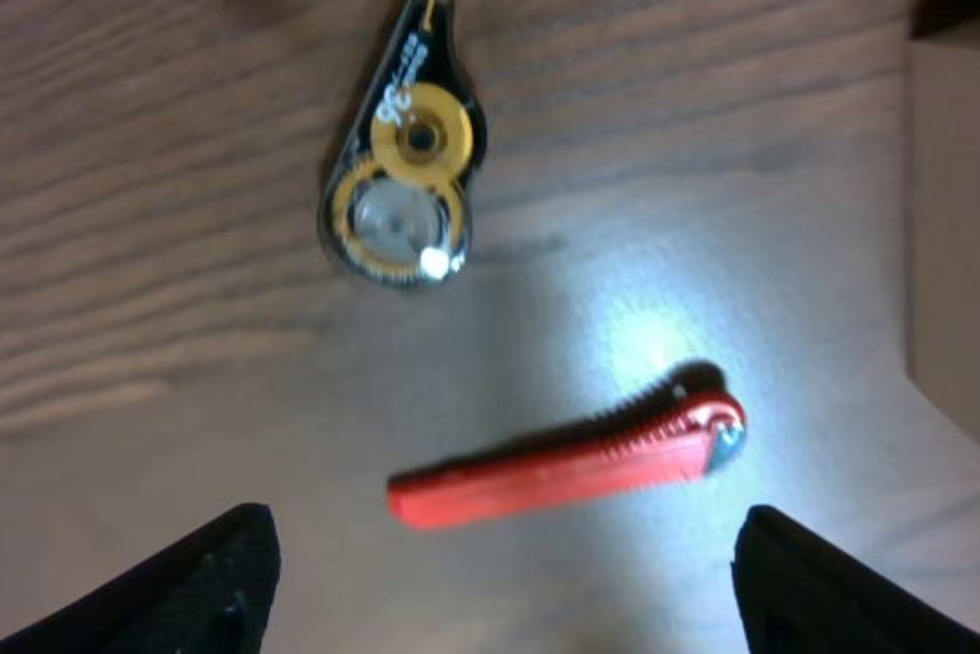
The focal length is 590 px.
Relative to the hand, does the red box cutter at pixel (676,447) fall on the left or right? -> right
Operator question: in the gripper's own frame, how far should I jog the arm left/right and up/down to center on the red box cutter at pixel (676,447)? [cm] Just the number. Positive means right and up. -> [6.8, -7.0]
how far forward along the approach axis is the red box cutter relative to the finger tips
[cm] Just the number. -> 11.4
